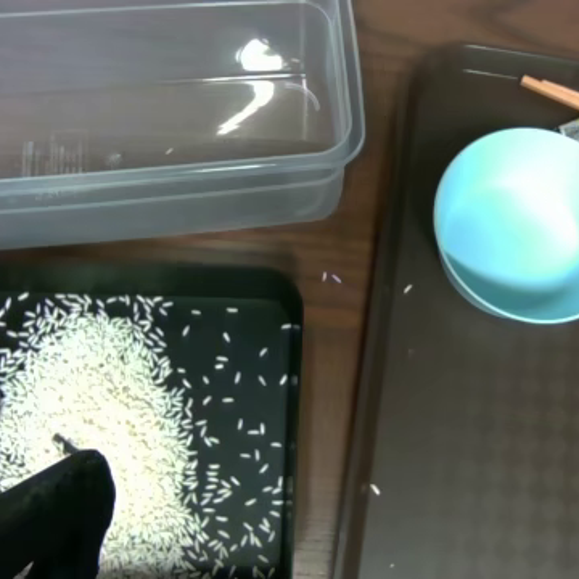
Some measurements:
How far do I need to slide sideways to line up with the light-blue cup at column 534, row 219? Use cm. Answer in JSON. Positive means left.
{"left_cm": -11.5}
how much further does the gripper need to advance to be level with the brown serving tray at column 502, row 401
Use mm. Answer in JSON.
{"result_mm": 189}
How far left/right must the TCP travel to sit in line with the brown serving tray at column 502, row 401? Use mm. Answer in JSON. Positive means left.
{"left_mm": -87}
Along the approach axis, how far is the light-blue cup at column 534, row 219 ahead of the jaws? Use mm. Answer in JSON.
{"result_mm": 262}
